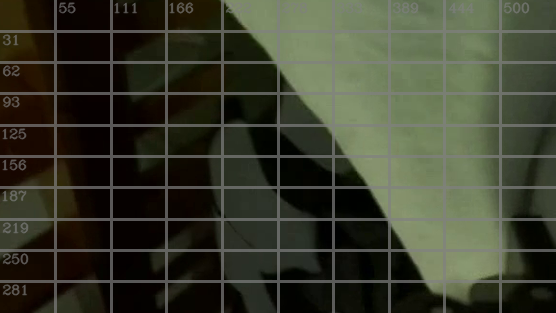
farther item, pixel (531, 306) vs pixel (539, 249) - Pixel (539, 249)
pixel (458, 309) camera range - 11.6 centimetres
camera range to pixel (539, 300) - 11.6 centimetres
